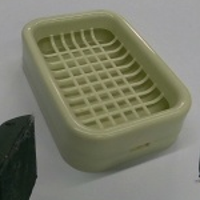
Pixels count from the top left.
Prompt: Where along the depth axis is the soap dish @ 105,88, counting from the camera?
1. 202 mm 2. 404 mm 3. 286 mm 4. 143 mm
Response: 1.

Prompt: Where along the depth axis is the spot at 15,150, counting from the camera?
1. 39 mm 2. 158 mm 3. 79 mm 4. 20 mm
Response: 3.

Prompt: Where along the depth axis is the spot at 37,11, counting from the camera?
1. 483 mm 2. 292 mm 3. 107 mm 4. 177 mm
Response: 2.

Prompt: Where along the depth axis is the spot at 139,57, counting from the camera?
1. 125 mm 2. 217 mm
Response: 2.

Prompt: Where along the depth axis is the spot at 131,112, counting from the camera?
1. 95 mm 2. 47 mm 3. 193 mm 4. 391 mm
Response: 3.

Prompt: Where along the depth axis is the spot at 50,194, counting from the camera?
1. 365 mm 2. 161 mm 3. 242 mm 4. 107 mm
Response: 2.

